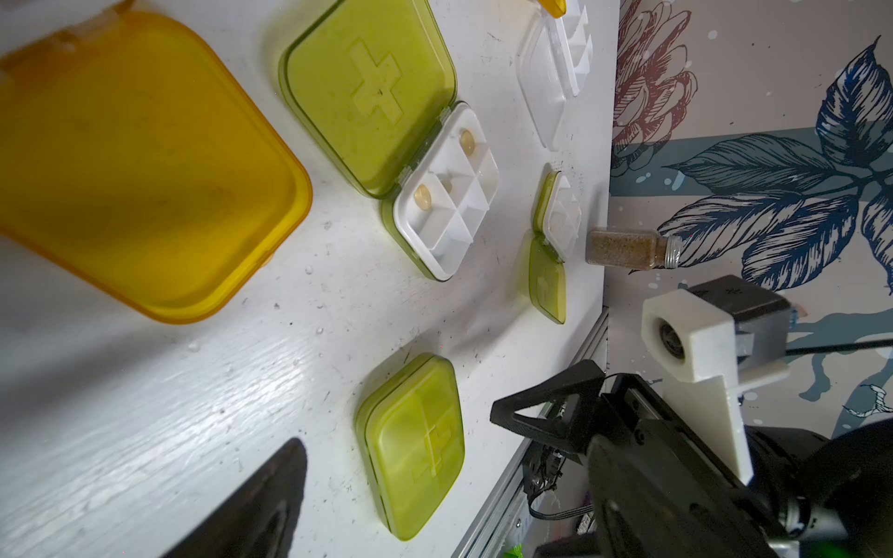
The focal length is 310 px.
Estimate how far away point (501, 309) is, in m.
0.30
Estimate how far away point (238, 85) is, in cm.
11.3
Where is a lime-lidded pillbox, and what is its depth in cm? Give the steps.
Pixel: (407, 425)
Endpoints: (399, 371), (426, 522)
Span in the image = √((426 - 399)² + (522 - 371)²) = 153 px
True span ≈ 10.0 cm
Depth = focal length × true span / span in the image = 310 × 10.0 / 153 = 20.3 cm
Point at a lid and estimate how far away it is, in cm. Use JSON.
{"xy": [156, 187], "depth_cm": 10.1}
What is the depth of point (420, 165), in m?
0.18
